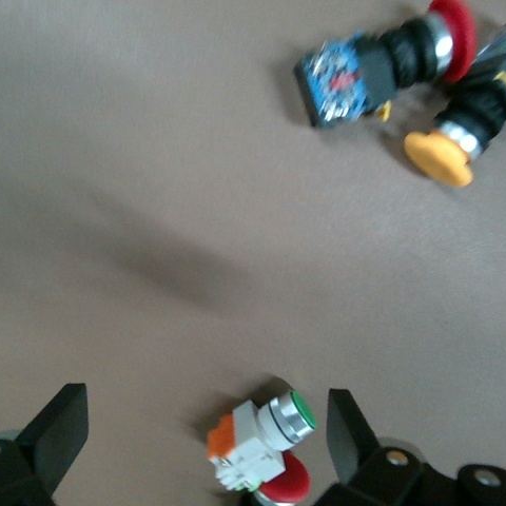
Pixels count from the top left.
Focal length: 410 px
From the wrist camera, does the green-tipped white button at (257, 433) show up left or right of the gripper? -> Hmm, right.
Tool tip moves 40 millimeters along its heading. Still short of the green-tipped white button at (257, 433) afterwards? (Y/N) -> Y
